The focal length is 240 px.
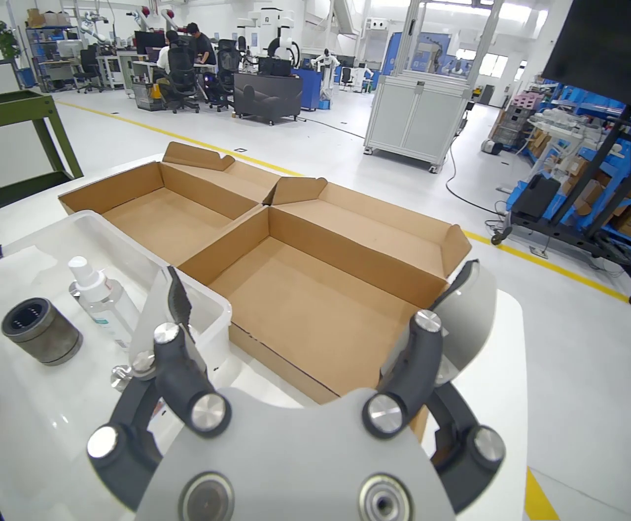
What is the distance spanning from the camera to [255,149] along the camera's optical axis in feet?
8.408

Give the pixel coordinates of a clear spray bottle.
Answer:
[101, 308]

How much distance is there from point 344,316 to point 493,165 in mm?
3879

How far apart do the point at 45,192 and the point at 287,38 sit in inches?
142.60

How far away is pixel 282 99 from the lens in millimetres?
3336

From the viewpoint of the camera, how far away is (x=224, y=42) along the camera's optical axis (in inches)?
139.15

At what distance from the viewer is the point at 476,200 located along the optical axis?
2.148 m

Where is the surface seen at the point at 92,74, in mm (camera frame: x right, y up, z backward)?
(-4100, 3414, -4177)

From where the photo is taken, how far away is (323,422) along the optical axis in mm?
56

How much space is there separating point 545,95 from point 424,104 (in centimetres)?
255.1

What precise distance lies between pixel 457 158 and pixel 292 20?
2.813 meters

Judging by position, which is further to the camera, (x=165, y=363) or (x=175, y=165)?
(x=175, y=165)

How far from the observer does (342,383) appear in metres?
0.277

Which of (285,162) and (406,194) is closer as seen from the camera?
(406,194)

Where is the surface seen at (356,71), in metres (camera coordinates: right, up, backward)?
(1.171, 4.094, -5.183)

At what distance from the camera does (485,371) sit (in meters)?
0.303

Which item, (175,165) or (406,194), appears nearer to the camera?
(175,165)

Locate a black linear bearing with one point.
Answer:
(42,332)

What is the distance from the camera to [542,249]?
1643mm
